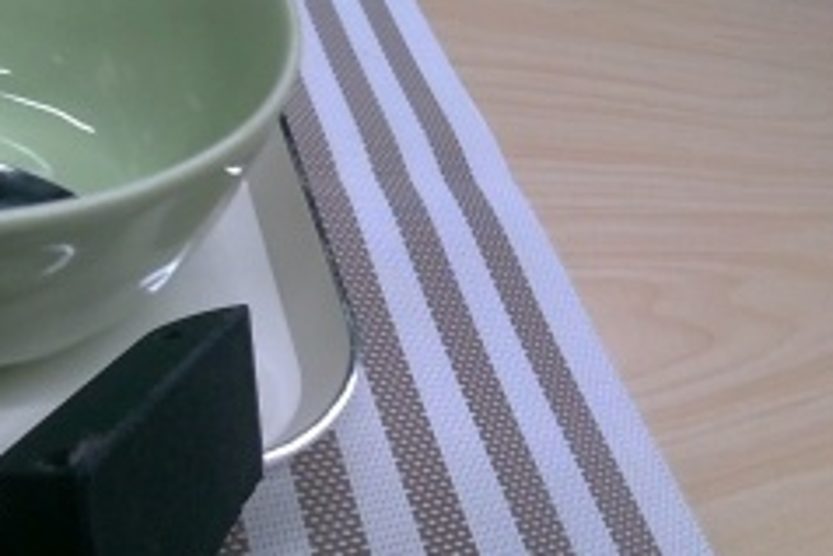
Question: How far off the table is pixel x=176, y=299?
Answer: Its height is 0.000 metres.

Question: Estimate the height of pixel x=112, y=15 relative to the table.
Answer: It's 0.038 metres up.

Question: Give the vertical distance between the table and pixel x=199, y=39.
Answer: It's 0.046 metres up.

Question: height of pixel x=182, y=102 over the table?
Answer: Its height is 0.032 metres.

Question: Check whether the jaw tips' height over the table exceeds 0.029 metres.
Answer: Yep.

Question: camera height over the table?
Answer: The camera is at 0.144 metres.

